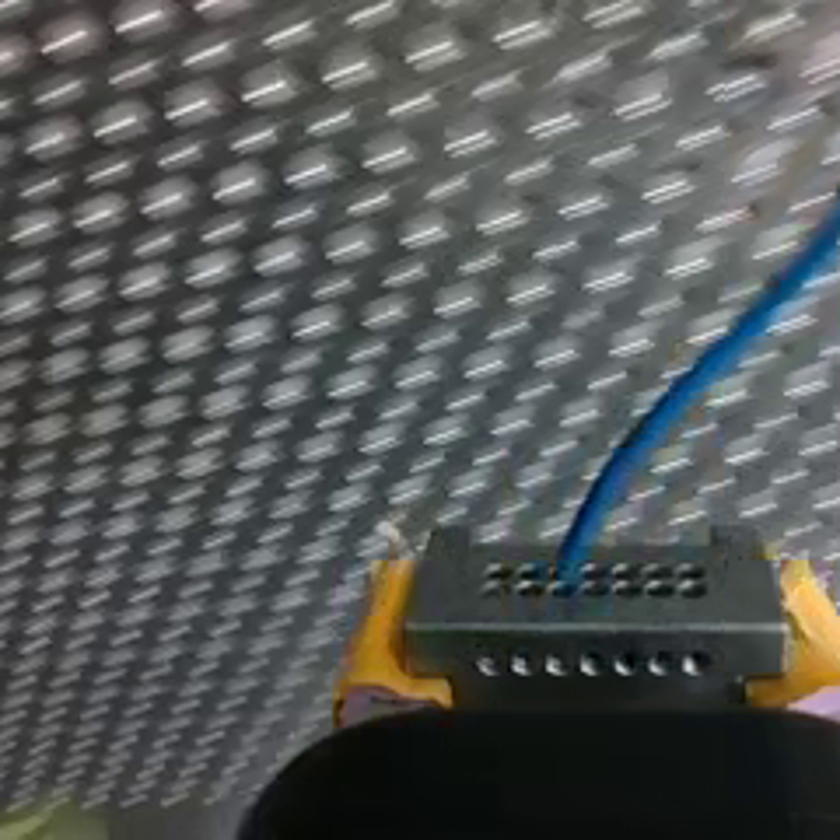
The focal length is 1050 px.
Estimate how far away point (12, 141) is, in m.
0.251
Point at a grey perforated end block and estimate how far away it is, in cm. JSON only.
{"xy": [649, 635], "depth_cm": 11.0}
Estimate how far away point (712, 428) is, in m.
0.279
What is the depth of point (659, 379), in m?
0.272
